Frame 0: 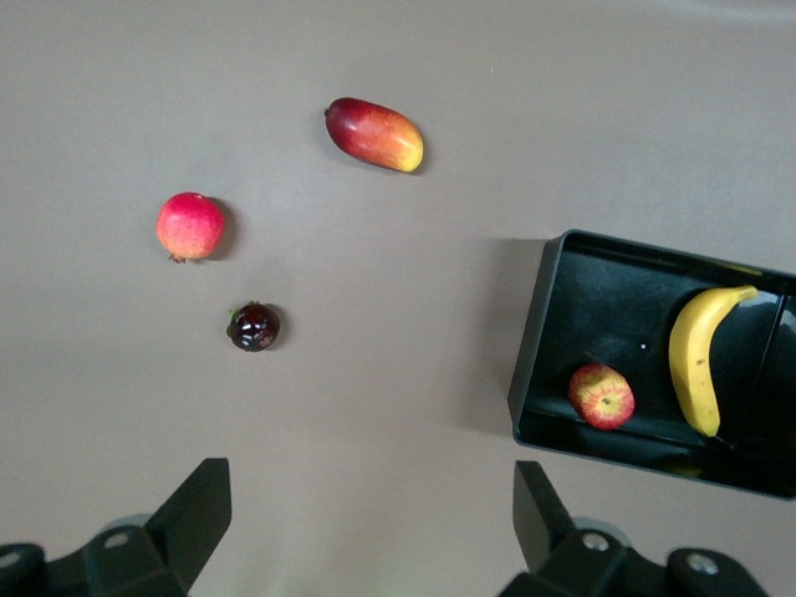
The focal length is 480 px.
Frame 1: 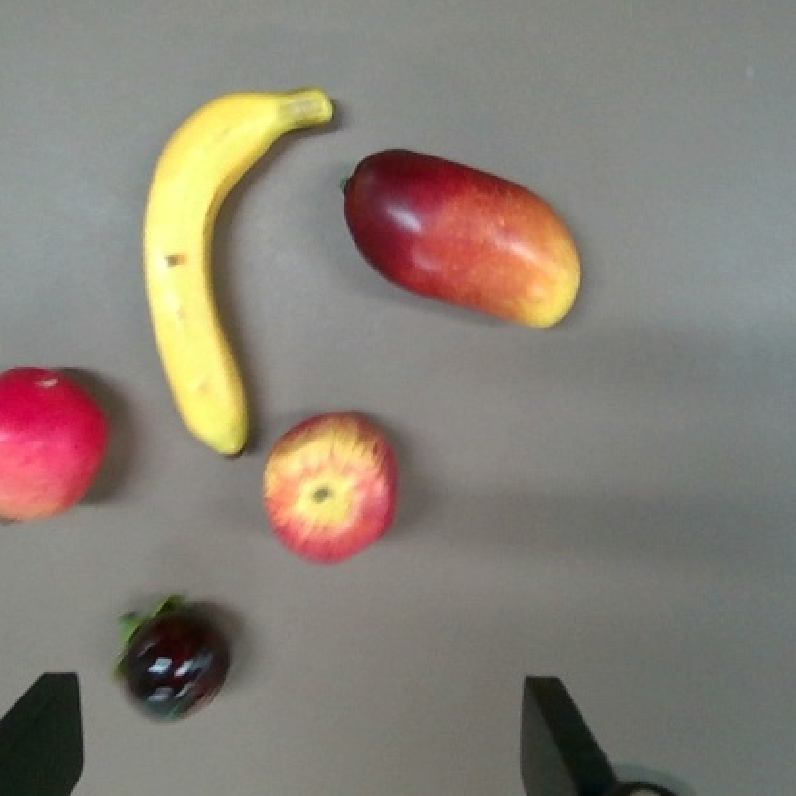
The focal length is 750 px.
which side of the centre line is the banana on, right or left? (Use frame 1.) left
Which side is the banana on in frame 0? right
